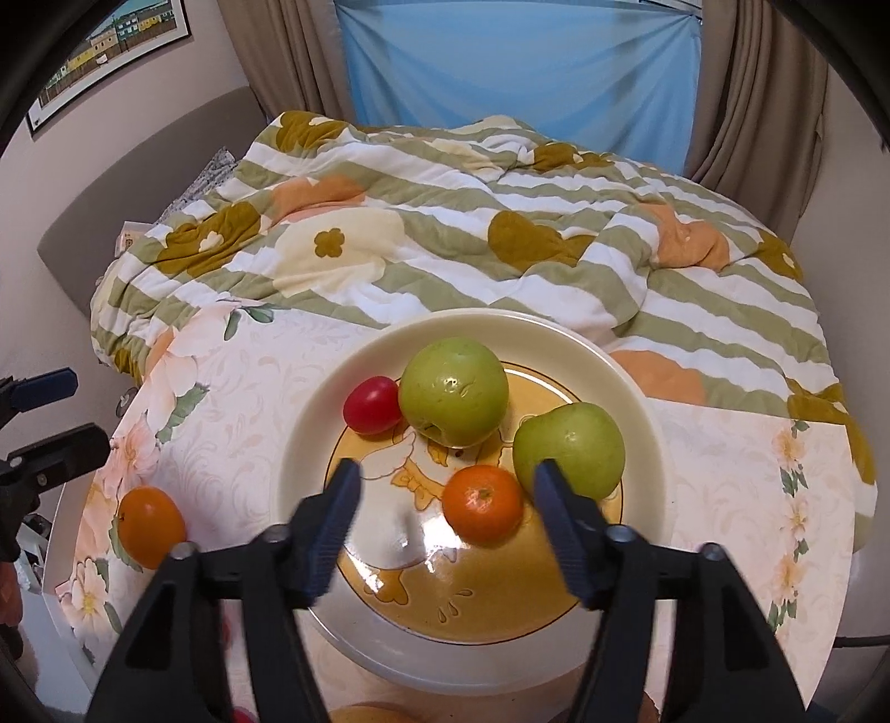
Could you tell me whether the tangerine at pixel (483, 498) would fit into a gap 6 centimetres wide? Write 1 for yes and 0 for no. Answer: 1
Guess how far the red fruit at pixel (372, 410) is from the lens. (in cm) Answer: 17.9
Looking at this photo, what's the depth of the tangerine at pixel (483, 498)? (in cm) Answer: 14.0
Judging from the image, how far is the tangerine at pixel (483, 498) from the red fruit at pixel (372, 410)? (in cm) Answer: 7.6
